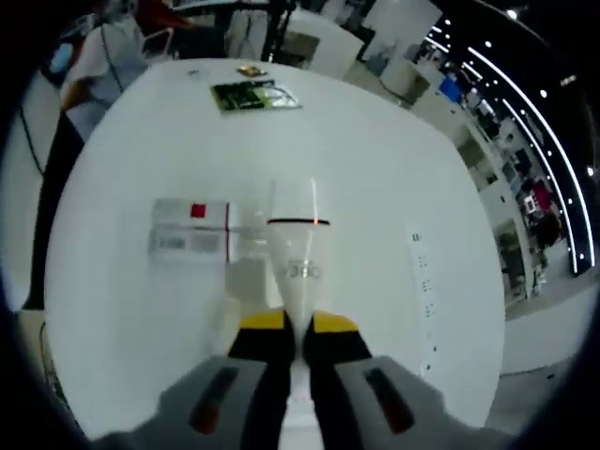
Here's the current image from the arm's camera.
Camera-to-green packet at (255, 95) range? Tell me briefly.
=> Roughly 30.4 cm from the viewpoint.
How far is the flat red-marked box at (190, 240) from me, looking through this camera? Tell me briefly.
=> About 15.6 cm from the camera.
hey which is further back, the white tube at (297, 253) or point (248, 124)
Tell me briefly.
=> Point (248, 124), I'd say.
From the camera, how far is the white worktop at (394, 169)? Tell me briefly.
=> Close to 34.5 cm.
